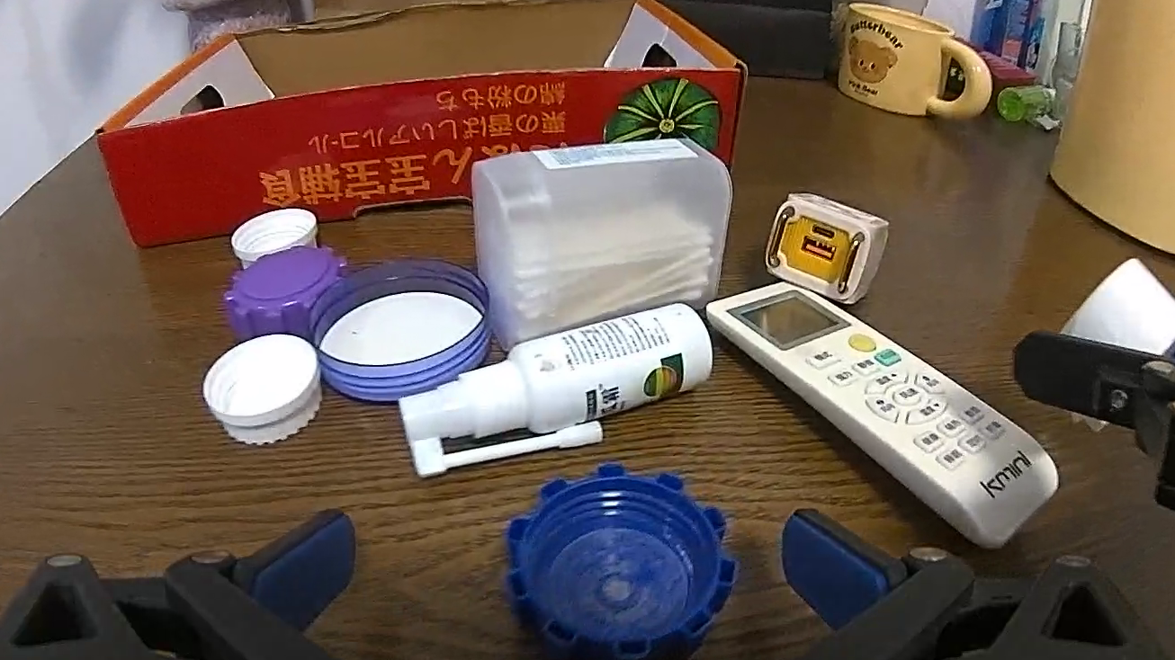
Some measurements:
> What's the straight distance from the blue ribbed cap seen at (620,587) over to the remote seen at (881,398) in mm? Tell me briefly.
Around 101 mm.
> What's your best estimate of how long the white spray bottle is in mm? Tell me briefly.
Roughly 97 mm at its longest.
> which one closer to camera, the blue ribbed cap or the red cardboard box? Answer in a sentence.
The blue ribbed cap is closest.
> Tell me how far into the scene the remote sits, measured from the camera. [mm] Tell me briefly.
Close to 192 mm.
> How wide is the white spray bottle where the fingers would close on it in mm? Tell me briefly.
The white spray bottle: about 33 mm.
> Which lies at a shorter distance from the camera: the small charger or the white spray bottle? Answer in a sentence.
Pretty sure it's the white spray bottle.
